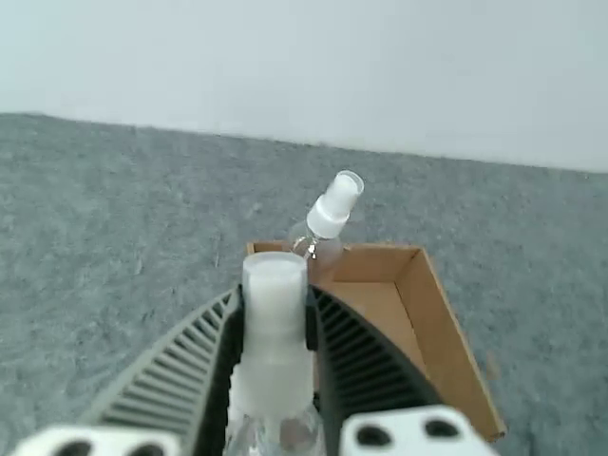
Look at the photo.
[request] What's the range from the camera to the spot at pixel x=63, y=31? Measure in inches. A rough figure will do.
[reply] 16
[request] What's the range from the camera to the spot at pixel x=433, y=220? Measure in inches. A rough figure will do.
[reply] 18
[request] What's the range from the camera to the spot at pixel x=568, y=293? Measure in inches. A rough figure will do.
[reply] 17
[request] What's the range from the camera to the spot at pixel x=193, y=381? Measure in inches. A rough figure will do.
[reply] 3
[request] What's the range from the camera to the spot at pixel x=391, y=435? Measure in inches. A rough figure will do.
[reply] 3
